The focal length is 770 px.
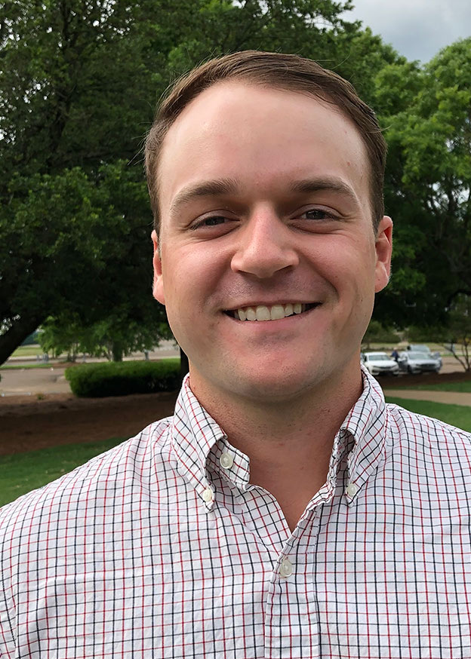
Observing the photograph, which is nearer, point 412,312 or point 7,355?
point 7,355

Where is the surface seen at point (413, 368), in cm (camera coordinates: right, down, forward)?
(771, 168, 3328)

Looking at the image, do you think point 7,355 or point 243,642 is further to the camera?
point 7,355

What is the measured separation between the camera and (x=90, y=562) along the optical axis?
4.53 ft

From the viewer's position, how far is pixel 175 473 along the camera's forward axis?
1.47 meters

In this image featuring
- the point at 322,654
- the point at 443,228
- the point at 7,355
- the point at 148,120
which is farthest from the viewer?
the point at 443,228

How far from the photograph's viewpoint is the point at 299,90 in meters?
1.43

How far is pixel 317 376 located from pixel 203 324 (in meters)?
0.22

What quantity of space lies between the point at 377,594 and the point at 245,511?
0.87 feet

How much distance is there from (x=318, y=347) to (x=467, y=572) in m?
0.46

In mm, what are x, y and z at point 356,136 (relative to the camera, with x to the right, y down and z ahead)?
(238, -381, 1493)

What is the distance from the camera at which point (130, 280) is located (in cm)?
1657

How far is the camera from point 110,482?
1.48 m

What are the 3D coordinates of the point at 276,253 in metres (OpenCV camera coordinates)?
(0.07, -0.13, 1.31)

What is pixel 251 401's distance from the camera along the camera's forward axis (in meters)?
1.38

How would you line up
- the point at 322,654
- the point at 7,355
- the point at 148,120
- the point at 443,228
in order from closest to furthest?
1. the point at 322,654
2. the point at 148,120
3. the point at 7,355
4. the point at 443,228

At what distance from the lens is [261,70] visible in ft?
4.78

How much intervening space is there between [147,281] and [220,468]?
1500 centimetres

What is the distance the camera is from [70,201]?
39.7 ft

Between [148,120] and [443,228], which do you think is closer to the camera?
[148,120]

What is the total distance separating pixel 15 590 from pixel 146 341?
31447mm

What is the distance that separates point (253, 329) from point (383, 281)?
389 millimetres

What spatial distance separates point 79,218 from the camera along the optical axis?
11.8 m
